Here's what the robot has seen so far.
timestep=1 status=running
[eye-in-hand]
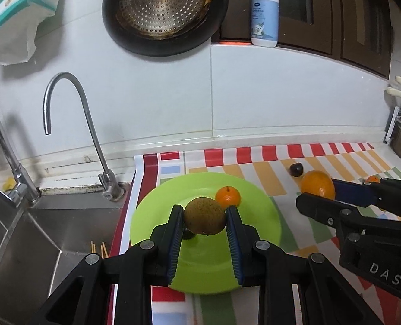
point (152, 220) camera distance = 27cm
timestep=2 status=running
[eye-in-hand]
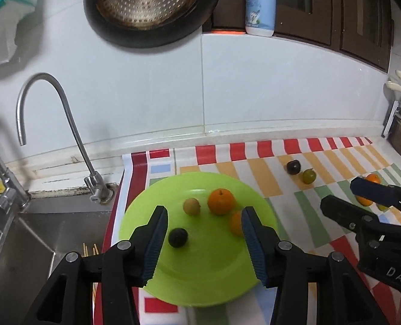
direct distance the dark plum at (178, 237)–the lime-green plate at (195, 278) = 6cm
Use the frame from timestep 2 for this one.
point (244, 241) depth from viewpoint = 23cm
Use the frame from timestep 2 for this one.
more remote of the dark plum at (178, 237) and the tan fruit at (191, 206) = The tan fruit
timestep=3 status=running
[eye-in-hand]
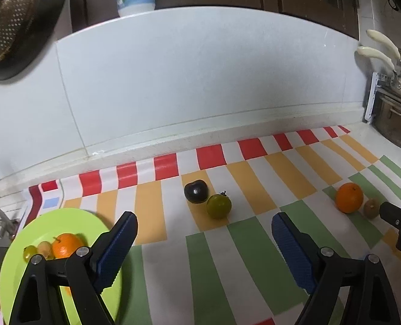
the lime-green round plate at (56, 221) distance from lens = 20cm
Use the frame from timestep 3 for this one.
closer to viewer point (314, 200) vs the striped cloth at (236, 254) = The striped cloth at (236, 254)
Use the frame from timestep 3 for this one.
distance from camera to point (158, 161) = 29cm
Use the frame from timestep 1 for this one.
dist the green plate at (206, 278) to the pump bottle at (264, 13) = 47cm
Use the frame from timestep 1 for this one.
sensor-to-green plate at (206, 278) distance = 19cm
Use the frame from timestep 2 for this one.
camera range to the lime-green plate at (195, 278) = 19cm
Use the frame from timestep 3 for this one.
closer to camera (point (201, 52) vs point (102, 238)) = Point (102, 238)
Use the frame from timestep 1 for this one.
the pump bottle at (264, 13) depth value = 27cm
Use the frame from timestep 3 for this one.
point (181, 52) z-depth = 23cm
